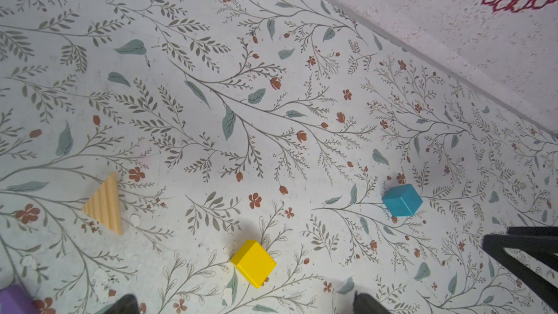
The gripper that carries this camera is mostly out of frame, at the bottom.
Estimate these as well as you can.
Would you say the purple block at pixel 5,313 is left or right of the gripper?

My answer: left.

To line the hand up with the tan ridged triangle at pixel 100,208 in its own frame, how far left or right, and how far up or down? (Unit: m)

It's 0.130 m to the left and 0.026 m down.

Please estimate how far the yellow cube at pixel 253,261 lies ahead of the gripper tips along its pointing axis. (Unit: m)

Still 0.101 m.

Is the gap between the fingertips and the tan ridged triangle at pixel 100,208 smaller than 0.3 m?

Yes

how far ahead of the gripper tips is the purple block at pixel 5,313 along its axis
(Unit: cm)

5.1 cm ahead.

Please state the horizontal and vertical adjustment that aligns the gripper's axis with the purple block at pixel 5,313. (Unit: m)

Aligning the claw with the purple block at pixel 5,313 in the gripper's own frame takes 0.181 m to the left and 0.075 m down.

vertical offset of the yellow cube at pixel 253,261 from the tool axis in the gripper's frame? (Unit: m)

The up/down offset of the yellow cube at pixel 253,261 from the tool axis, in gripper coordinates, is 0.079 m down.

